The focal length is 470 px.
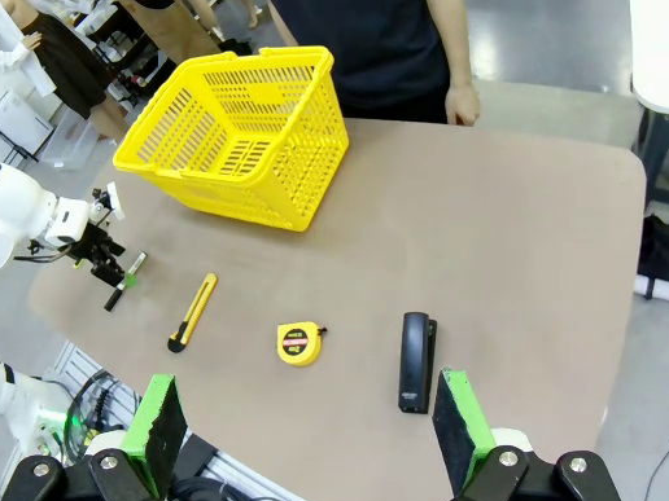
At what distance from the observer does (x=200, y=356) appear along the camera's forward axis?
70.1cm

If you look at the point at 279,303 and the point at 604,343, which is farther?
the point at 279,303

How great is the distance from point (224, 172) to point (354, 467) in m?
0.597

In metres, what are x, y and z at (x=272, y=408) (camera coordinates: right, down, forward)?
(-0.082, 0.215, 0.613)

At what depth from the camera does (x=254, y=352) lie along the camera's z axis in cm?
66.8

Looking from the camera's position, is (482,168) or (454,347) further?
(482,168)

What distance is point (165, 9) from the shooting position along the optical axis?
1830 mm

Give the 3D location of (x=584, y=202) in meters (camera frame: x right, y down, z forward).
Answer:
(0.341, -0.063, 0.581)

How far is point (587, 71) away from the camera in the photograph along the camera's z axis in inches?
70.50

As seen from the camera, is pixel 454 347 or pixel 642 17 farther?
pixel 642 17

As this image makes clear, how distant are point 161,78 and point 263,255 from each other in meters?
2.659

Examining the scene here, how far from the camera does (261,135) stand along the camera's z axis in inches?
35.25

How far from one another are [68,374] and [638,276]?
1661mm

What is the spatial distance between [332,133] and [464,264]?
290 mm

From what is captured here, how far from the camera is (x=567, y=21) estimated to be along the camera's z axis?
77.91 inches

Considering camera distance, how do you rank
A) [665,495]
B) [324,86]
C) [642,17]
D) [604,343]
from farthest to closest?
[665,495], [642,17], [324,86], [604,343]

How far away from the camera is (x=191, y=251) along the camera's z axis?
2.711 feet

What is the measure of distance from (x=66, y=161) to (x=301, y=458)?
9.824 ft

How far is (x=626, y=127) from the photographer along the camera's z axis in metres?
1.588

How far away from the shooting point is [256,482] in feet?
2.330

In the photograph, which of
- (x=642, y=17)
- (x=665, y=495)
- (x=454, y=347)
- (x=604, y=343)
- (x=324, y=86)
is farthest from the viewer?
(x=665, y=495)

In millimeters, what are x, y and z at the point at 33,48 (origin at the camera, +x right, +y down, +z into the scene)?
(-1347, -913, 1678)

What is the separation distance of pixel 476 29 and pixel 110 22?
2.205m
